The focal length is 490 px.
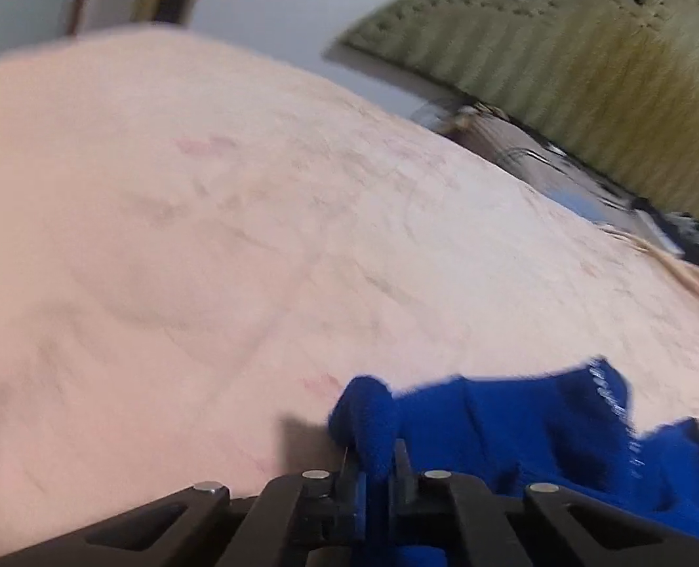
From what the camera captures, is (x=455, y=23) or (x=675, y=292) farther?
(x=455, y=23)

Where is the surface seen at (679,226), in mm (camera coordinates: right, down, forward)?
(885, -177, 1109)

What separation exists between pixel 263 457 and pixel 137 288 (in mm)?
86

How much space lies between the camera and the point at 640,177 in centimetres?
149.3

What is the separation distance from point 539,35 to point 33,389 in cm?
146.2

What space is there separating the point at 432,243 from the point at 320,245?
0.323 feet

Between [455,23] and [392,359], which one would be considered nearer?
[392,359]

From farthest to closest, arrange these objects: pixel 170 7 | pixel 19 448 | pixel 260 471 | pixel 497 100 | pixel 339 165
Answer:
pixel 497 100 > pixel 170 7 > pixel 339 165 > pixel 260 471 > pixel 19 448

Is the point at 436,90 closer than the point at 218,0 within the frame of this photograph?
No

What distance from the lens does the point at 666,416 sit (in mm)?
302

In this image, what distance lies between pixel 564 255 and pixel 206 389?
0.413 meters

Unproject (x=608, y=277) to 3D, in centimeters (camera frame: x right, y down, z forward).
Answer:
(28.3, -1.1, 48.8)

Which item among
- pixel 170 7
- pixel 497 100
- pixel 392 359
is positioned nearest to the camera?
pixel 392 359

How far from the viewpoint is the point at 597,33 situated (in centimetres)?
119.5

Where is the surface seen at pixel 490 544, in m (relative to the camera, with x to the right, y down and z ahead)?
(0.022, 0.041, 0.068)

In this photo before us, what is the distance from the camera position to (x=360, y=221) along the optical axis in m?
0.316

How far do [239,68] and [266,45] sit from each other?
0.852 metres

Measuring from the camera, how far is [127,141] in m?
0.275

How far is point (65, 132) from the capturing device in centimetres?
25.6

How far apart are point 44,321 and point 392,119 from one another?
50.8cm

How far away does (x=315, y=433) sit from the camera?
0.548ft

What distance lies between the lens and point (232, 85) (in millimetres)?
445

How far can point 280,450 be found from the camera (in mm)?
156
